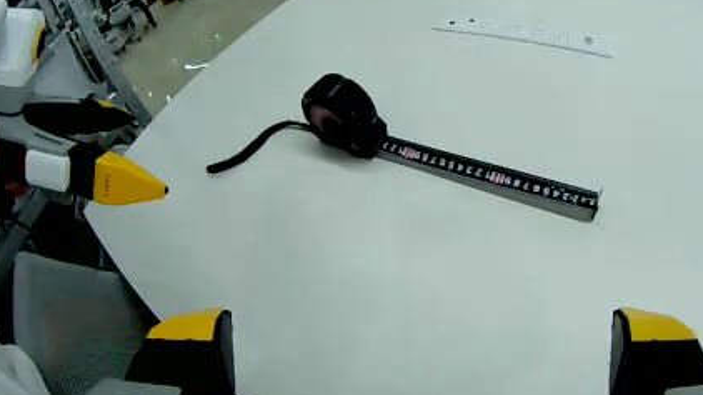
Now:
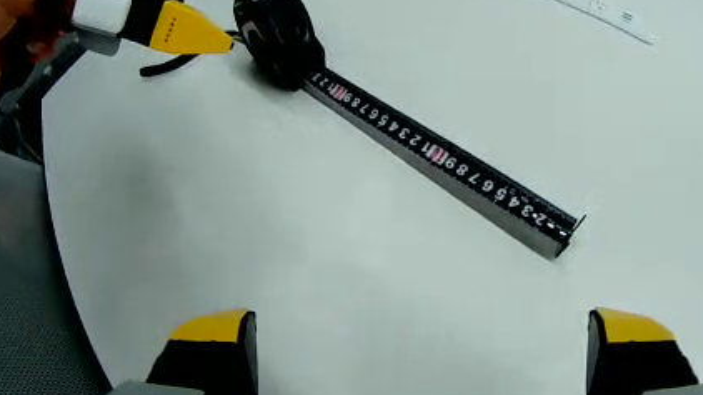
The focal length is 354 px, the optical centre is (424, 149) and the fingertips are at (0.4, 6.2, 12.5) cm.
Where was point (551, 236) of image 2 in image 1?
[586, 207]
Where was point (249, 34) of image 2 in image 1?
[322, 122]
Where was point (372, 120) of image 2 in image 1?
[443, 167]
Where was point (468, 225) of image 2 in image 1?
[521, 218]
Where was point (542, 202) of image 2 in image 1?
[573, 188]
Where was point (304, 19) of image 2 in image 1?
[370, 104]
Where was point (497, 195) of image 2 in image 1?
[544, 192]
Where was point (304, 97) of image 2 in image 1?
[380, 162]
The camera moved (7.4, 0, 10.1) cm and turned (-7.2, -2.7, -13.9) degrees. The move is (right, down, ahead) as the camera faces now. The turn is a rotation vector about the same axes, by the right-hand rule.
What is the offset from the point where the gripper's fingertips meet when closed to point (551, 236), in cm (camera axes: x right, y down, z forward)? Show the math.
Same point in image 1: (586, 207)
Lens distortion: too large to triangulate
Estimated depth ≈ 19.7 cm
Right of the camera ≈ 7.6 cm
Down from the camera ≈ 5.2 cm
Offset = (right, down, depth) - fingertips = (7.6, 5.2, 19.7) - (0.4, 6.2, 12.5) = (7.2, -1.0, 7.2) cm
Between the fingers? no
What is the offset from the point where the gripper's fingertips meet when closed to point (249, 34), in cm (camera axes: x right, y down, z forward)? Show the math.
Same point in image 1: (322, 122)
Lens distortion: too large to triangulate
Estimated depth ≈ 27.1 cm
Right of the camera ≈ -15.4 cm
Down from the camera ≈ -10.2 cm
Offset = (right, down, depth) - fingertips = (-15.4, -10.2, 27.1) - (0.4, 6.2, 12.5) = (-15.8, -16.4, 14.6) cm
Between the fingers? no
